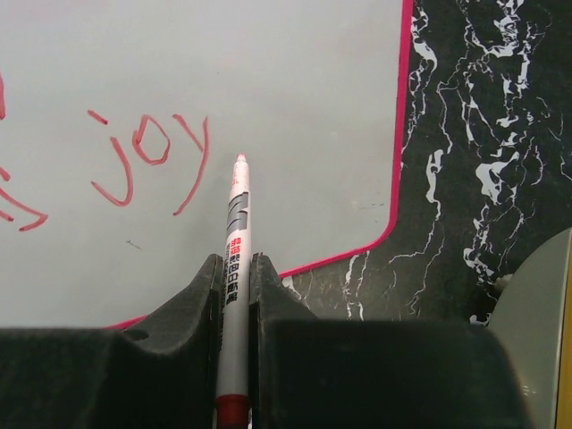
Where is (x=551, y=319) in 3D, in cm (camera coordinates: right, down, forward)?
(16.4, 6.5, 24.9)

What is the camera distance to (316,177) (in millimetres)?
240

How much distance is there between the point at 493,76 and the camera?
0.40 m

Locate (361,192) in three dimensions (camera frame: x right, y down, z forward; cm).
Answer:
(4.9, -1.4, 25.7)

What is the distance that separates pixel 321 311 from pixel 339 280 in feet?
0.10

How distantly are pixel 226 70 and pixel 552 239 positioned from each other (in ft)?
0.79

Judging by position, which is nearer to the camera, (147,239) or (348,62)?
(348,62)

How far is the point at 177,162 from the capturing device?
21.0 cm

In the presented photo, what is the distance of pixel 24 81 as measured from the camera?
0.545ft

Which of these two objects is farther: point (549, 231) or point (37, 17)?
point (549, 231)

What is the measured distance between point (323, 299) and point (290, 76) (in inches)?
7.65

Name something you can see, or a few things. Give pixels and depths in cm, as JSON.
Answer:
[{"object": "white marker", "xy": [237, 242], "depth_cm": 14.8}]

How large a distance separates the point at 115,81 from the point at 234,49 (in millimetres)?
58

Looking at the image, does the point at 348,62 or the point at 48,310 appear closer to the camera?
the point at 348,62

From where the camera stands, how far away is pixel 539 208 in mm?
369

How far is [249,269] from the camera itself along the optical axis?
0.422ft

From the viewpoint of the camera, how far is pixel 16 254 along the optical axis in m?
0.22

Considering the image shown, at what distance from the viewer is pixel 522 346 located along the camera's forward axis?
266 mm
